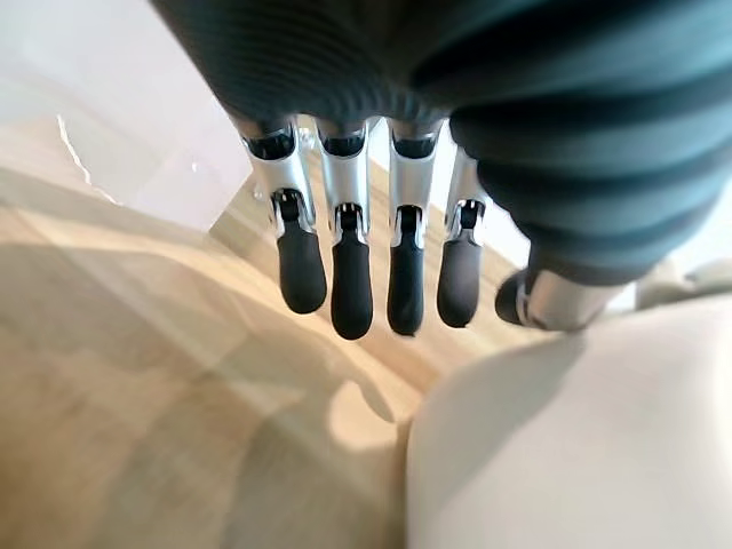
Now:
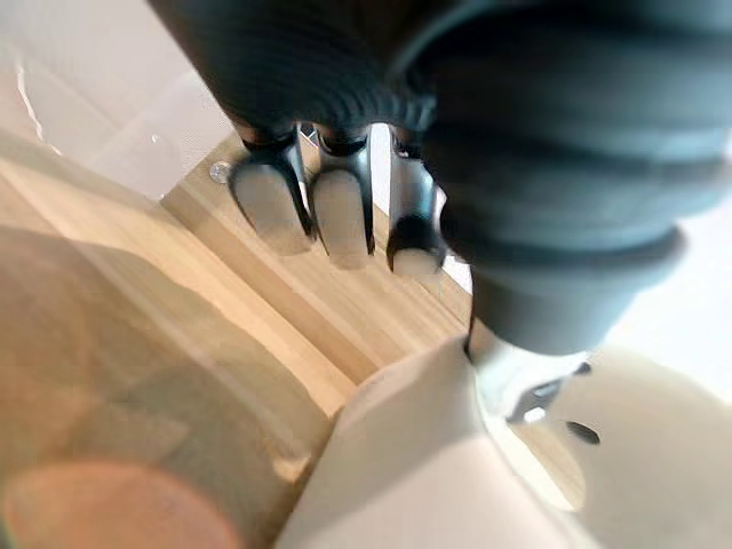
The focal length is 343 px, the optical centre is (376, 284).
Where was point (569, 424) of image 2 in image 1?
hidden
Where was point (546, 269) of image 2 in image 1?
moved
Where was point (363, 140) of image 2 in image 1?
on the gripper
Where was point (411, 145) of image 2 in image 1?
on the gripper
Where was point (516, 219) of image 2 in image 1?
moved
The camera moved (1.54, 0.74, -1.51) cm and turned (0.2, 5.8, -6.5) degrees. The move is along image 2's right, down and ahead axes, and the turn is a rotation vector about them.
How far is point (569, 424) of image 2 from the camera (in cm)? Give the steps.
In image 1: hidden, so can't triangulate
Depth ≈ 18.6 cm
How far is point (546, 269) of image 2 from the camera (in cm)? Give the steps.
In image 1: it moved, so can't triangulate
Depth ≈ 6.0 cm
